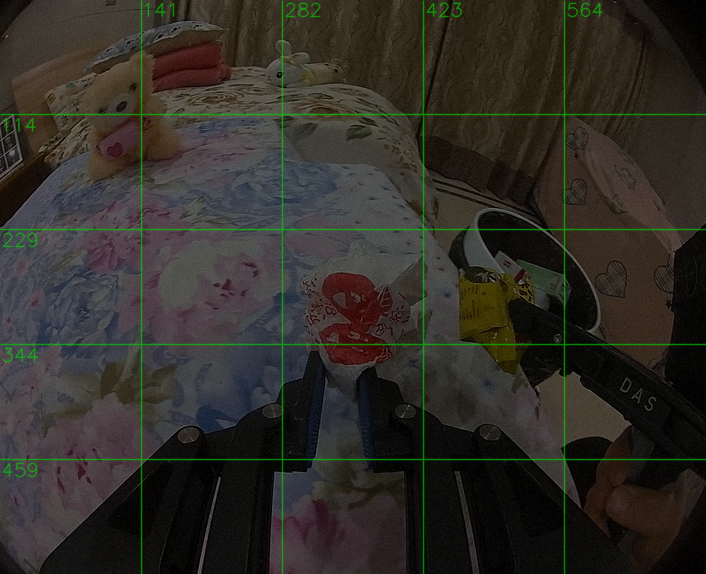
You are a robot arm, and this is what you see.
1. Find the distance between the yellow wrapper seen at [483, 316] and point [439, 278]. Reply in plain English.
approx 12.8 centimetres
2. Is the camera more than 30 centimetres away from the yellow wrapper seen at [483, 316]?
No.
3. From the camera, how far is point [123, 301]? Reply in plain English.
I'd say 17.9 centimetres.
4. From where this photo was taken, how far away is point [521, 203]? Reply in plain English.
It's 175.3 centimetres away.
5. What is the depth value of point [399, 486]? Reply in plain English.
13.4 centimetres or so.
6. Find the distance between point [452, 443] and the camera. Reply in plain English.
The depth is 6.9 centimetres.
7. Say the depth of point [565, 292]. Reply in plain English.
That's 29.7 centimetres.
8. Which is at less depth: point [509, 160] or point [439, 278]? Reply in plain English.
point [439, 278]
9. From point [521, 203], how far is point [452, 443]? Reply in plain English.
219.4 centimetres
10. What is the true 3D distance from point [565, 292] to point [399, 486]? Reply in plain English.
I'd say 32.6 centimetres.
